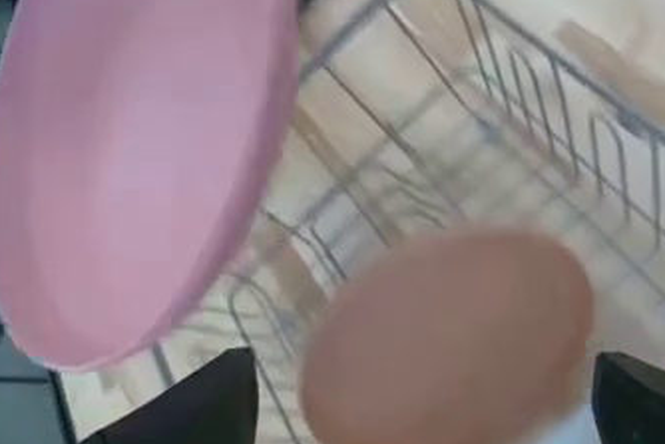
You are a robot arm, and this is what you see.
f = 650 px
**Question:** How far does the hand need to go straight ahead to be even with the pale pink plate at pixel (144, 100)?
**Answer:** It's 19cm.

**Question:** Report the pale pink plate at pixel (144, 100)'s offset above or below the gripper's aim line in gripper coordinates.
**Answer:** Move the gripper 3cm up.

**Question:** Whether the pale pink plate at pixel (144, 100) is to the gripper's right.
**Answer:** no

